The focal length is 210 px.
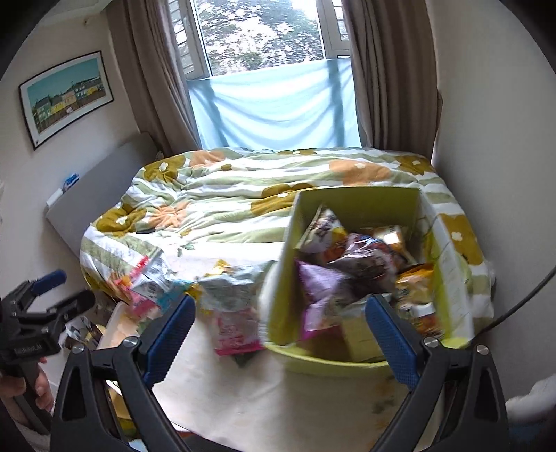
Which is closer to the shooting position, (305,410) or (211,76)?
(305,410)

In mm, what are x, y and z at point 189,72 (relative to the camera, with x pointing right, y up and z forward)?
(-690, 1286, 1175)

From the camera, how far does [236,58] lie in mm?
1106

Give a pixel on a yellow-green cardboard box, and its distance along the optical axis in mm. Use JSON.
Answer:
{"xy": [283, 264], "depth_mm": 295}

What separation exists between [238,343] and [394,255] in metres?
0.28

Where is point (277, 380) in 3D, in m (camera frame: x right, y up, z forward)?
(-0.001, -0.223, 0.277)

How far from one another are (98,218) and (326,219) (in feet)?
4.01

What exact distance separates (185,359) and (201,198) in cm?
92.1

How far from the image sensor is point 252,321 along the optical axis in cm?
32.8

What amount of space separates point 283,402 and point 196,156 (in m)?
1.43

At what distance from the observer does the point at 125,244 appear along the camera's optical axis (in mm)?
871

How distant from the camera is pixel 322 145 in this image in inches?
58.14

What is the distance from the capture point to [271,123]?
1435 millimetres

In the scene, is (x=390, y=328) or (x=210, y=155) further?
(x=210, y=155)

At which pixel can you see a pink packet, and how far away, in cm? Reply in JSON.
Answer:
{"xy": [236, 329], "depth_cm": 30.9}

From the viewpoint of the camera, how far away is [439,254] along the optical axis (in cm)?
26.3

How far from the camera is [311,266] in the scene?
0.33 metres

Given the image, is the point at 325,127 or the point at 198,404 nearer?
the point at 198,404

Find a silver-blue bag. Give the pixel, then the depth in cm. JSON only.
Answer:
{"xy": [153, 282], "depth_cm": 36.0}

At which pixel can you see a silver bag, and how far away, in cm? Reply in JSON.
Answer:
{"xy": [233, 289], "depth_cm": 29.4}

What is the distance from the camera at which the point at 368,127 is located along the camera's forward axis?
45.34 inches
